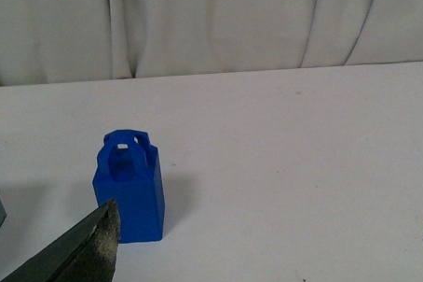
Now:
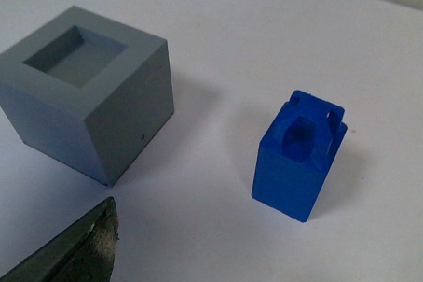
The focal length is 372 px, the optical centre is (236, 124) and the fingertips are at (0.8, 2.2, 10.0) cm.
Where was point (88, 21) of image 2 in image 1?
out of view
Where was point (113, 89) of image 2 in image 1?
out of view
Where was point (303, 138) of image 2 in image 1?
[126, 166]
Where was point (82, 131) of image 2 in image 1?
out of view
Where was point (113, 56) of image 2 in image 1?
out of view
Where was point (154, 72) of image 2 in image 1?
out of view
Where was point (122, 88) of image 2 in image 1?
out of view
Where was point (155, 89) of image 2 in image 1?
out of view
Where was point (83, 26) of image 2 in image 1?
out of view
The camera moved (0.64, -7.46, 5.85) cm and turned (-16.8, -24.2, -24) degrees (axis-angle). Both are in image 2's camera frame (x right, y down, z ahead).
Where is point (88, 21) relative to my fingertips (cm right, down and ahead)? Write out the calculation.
Same point in image 1: out of view, so can't triangulate
Estimated depth ≈ 28.5 cm
Right of the camera = (x - centre x) · depth / focal length = (88 - 236) · 28.5 / 372 = -11.3 cm
Down from the camera = (y - centre y) · depth / focal length = (21 - 124) · 28.5 / 372 = -7.9 cm
Offset = (right, down, depth) - fingertips = (-11.3, -7.9, 28.5) - (0.8, 2.2, 10.0) = (-12.1, -10.1, 18.5) cm
Would closing now pinch that exact spot? no
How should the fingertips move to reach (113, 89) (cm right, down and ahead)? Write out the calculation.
Same point in image 1: out of view, so can't triangulate
Estimated depth ≈ 23.8 cm
Right of the camera = (x - centre x) · depth / focal length = (113 - 236) · 23.8 / 372 = -7.9 cm
Down from the camera = (y - centre y) · depth / focal length = (89 - 124) · 23.8 / 372 = -2.2 cm
Offset = (right, down, depth) - fingertips = (-7.9, -2.2, 23.8) - (0.8, 2.2, 10.0) = (-8.7, -4.4, 13.8) cm
Would closing now pinch that exact spot? no
